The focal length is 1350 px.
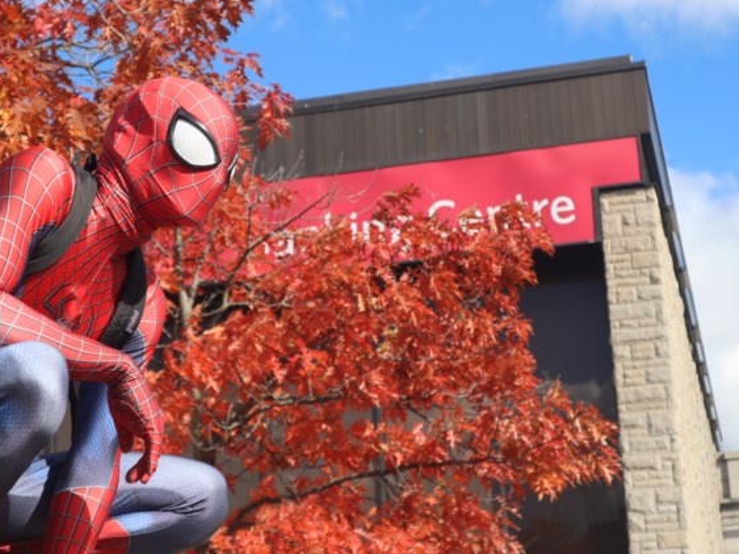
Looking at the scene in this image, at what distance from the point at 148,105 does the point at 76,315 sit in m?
0.60

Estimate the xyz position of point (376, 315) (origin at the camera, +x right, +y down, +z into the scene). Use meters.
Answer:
(0.05, 0.28, 9.90)

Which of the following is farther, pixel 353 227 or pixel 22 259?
pixel 353 227

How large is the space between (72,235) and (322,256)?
6613 millimetres

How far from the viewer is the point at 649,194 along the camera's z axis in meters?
16.4

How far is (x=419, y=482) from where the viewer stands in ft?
33.7

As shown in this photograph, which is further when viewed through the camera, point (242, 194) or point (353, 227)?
point (353, 227)

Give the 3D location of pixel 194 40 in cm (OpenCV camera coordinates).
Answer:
(-123, -167, 949)

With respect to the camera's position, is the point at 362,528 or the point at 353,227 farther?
the point at 353,227

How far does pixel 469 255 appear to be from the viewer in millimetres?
10489

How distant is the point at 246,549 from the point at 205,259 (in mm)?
2837

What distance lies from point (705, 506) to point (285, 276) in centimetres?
1312

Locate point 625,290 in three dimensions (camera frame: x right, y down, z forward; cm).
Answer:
(302, 16, 1611)

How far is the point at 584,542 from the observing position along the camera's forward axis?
51.3 ft

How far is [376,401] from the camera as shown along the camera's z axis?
9759mm

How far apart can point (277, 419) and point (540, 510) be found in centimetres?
633

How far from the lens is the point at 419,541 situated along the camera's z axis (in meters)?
9.68

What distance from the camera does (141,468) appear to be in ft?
12.0

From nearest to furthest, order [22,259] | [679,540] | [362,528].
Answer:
1. [22,259]
2. [362,528]
3. [679,540]

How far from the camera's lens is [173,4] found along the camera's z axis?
30.4ft

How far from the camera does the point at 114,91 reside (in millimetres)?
8878

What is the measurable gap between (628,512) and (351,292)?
665 centimetres

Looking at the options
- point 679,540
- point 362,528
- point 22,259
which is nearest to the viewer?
point 22,259
